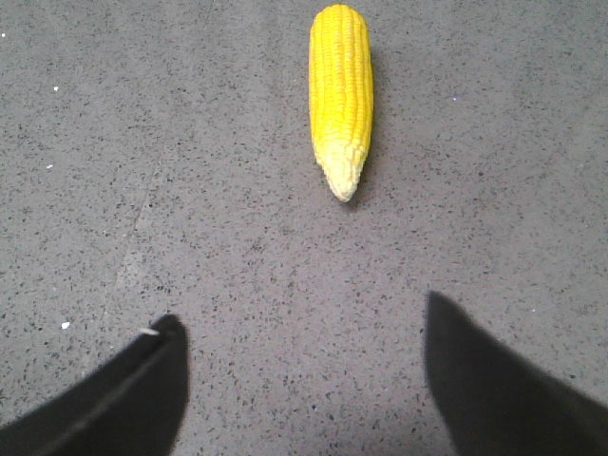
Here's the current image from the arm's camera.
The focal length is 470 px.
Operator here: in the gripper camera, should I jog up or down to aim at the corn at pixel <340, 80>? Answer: Up
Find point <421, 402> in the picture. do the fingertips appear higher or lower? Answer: Higher
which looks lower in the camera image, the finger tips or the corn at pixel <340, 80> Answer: The finger tips
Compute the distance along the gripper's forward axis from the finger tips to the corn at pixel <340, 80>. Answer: 24.5 centimetres
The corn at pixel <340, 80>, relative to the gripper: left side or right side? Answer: Right
